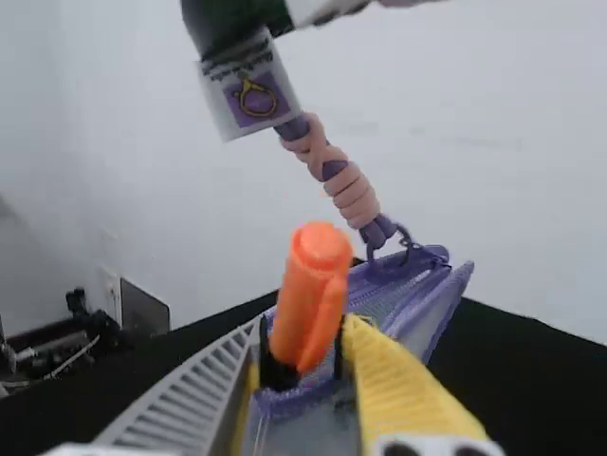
Work out how far the spot at pixel (46,350) is from the camera's viewpoint. In cm, please. Just the number.
153.1
What is the distance between the camera and the spot at pixel (74,159) (cm)? Just the number.
160.1
Checking: how far is the spot at pixel (152,56) from my camera right now (cm)? Just the number.
112.5
